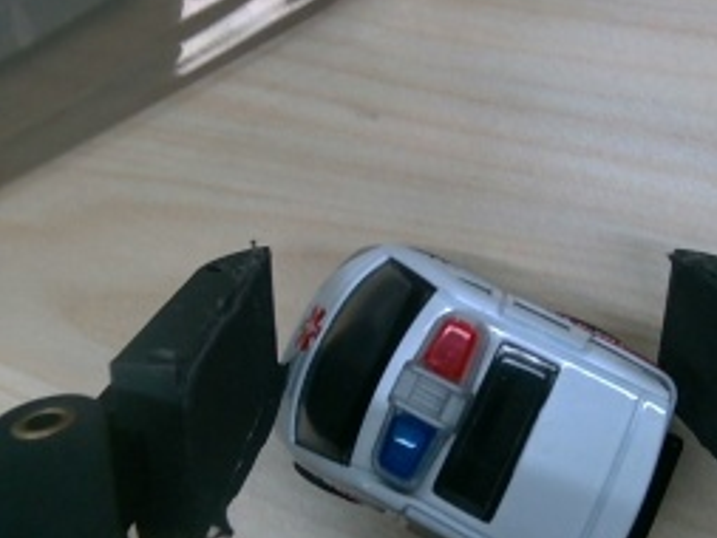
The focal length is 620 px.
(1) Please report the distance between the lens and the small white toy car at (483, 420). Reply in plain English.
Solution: The small white toy car at (483, 420) appears at a camera distance of 73 mm.
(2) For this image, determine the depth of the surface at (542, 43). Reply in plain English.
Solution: The depth at the surface at (542, 43) is 126 mm.
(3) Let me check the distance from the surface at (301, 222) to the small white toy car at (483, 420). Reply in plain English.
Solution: The real-world distance between the surface at (301, 222) and the small white toy car at (483, 420) is approximately 68 mm.
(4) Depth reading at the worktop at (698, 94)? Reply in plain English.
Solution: The depth at the worktop at (698, 94) is 117 mm.
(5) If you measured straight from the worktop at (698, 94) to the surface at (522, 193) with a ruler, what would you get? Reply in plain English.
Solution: A straight line from the worktop at (698, 94) to the surface at (522, 193) would be 41 mm long.
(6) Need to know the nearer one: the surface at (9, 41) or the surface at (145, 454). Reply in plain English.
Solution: Between the surface at (145, 454) and the surface at (9, 41), the nearer to the camera turns out to be the surface at (145, 454).
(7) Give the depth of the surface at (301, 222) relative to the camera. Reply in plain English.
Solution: The estimated depth of the surface at (301, 222) from the camera is 129 mm.
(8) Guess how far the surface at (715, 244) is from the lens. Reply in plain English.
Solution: Along the camera's viewing axis, the surface at (715, 244) is 110 mm out.
